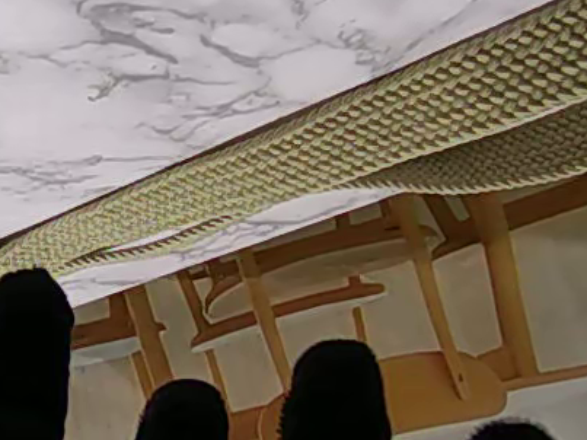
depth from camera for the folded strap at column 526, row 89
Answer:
29.1 centimetres.
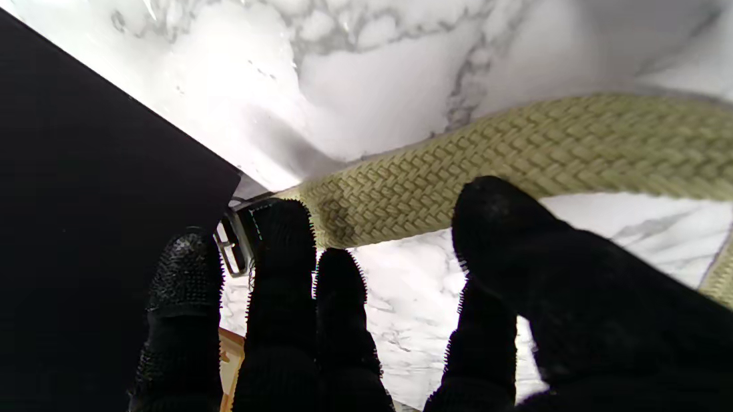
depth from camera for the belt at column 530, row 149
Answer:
10.4 centimetres.
